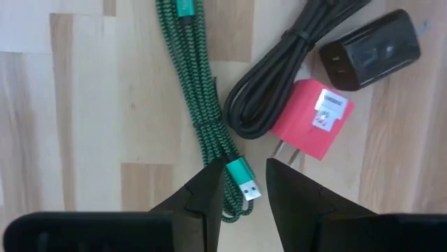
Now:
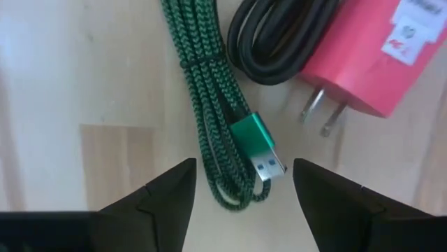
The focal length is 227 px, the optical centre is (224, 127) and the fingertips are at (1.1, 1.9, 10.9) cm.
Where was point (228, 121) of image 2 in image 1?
[224, 161]
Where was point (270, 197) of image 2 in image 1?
[253, 212]
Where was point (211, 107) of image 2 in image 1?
[213, 152]
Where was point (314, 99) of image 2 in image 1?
[281, 145]
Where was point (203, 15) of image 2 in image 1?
[208, 96]
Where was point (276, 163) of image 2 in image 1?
[256, 189]
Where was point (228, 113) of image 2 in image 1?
[224, 156]
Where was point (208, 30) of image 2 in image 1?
[211, 104]
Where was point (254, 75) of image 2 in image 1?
[241, 133]
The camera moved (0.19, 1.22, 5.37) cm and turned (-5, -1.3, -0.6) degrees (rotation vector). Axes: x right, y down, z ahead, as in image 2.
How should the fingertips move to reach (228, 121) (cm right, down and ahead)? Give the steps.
Match in image 1: (224, 161)
Lens distortion: small
Without the rotation = (224, 161) rotated by (5, 1.3, 0.6) degrees = (229, 141)
Shift in y = 141 − 121 = 20 px
Pixels from centre = 141 − 127 = 14 px
Depth = (focal length × move down − pixels from centre × move ahead) ÷ shift = (227 × 1.22 − 14 × 5.37) ÷ 20 = (276.94 − 75.18) ÷ 20 = 201.76 ÷ 20 = 10.1 cm
Right of the camera = (x − centre x) × depth ÷ focal length = (228 − 224) × 10.1 ÷ 227 = 0.2 cm
Down from the camera = (y − centre y) × depth ÷ focal length = (121 − 127) × 10.1 ÷ 227 = -0.3 cm
From the fingertips = (right, down, depth) − fingertips = (0.2, -0.3, 10.1) − (1.1, 1.9, 10.9) = (-0.9, -2.2, -0.8) cm
Between the fingers? no
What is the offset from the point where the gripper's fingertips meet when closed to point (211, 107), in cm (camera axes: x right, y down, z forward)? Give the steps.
Match in image 1: (213, 152)
Lens distortion: small
Without the rotation = (213, 152) rotated by (5, 1.3, 0.6) degrees = (218, 132)
Shift in y = 132 − 107 = 25 px
Pixels from centre = 132 − 127 = 5 px
Depth = (focal length × move down − pixels from centre × move ahead) ÷ shift = (227 × 1.22 − 5 × 5.37) ÷ 25 = (276.94 − 26.85) ÷ 25 = 250.09 ÷ 25 = 10.0 cm
Right of the camera = (x − centre x) × depth ÷ focal length = (211 − 224) × 10.0 ÷ 227 = -0.6 cm
Down from the camera = (y − centre y) × depth ÷ focal length = (107 − 127) × 10.0 ÷ 227 = -0.9 cm
From the fingertips = (right, down, depth) − fingertips = (-0.6, -0.9, 10.0) − (1.1, 1.9, 10.9) = (-1.7, -2.8, -0.9) cm
Between the fingers? no
